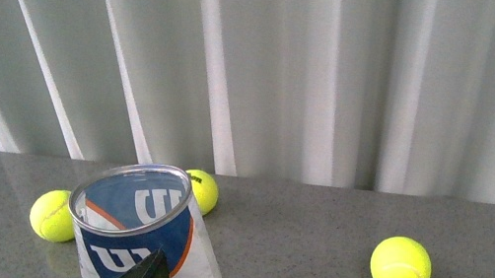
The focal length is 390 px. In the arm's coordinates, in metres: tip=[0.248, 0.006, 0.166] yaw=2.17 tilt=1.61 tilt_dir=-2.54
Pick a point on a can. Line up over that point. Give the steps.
Can: pixel (149, 195)
Going straight down, the gripper lands: below the image
Offset right in the image ~ -0.100 m
Offset up in the image ~ 0.134 m
Image right, in the arm's axes = (cos(yaw), sin(yaw)) = (cos(2.17), sin(2.17)) = (-0.564, 0.826)
Image up, in the arm's axes = (-sin(yaw), cos(yaw)) = (-0.826, -0.564)
Move = offset right * image right + offset up * image up = -0.100 * (-0.564, 0.826) + 0.134 * (-0.826, -0.564) = (-0.054, -0.158) m
Goal = tip + move = (0.248, 0.006) + (-0.054, -0.158) = (0.194, -0.152) m
Length of the move = sqrt((-0.054)**2 + (-0.158)**2) = 0.167 m
Lined up before moving (within 0.02 m)? 0.167 >= 0.02, so no
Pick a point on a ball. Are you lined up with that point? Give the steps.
Ball: pixel (398, 263)
Going straight down, the gripper lands: below the image
Offset right in the image ~ 0.102 m
Offset up in the image ~ 0.255 m
Image right, in the arm's axes = (cos(yaw), sin(yaw)) = (cos(2.17), sin(2.17)) = (-0.564, 0.826)
Image up, in the arm's axes = (-sin(yaw), cos(yaw)) = (-0.826, -0.564)
Move = offset right * image right + offset up * image up = 0.102 * (-0.564, 0.826) + 0.255 * (-0.826, -0.564) = (-0.268, -0.060) m
Goal = tip + move = (0.248, 0.006) + (-0.268, -0.060) = (-0.020, -0.054) m
Length of the move = sqrt((-0.268)**2 + (-0.060)**2) = 0.275 m
Lined up (within 0.02 m)? 0.275 >= 0.02, so no
